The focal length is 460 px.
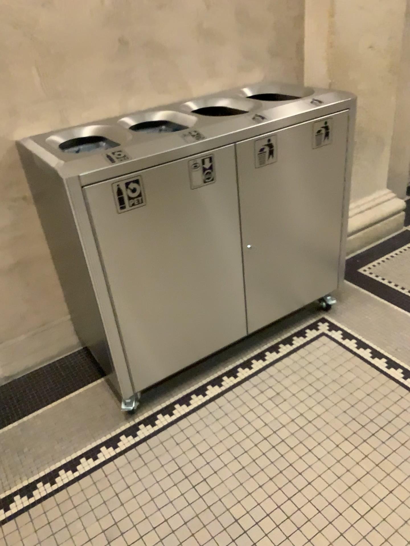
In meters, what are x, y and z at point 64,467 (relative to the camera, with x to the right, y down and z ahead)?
(-0.51, 0.71, 1.65)

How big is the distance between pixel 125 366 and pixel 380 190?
1.90 meters

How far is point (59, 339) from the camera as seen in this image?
2156 millimetres

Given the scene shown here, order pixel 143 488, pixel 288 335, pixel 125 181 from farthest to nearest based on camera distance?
1. pixel 288 335
2. pixel 143 488
3. pixel 125 181

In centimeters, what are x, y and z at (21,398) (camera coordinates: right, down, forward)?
(-79, 55, 197)

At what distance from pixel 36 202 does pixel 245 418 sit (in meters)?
1.19

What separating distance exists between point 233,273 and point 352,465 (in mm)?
797

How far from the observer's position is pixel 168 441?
5.61 ft

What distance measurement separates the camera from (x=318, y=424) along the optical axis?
1.70 m

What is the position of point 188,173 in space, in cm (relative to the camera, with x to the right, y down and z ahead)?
(-6, -32, 150)

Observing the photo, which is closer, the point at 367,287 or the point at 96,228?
the point at 96,228

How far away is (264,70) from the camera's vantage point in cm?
221

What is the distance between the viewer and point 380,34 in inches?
91.4

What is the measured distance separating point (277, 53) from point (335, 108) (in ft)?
1.77

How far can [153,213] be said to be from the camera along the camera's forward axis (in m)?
1.49

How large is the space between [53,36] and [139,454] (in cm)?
154

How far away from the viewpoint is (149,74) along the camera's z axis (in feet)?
6.22

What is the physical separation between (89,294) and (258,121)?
3.51 feet

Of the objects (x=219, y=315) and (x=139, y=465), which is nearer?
(x=139, y=465)

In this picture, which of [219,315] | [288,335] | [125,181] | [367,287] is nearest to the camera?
[125,181]

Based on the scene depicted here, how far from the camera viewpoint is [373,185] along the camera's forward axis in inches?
107

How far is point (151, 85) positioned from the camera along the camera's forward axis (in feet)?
6.31

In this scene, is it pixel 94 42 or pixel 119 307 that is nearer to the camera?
pixel 119 307
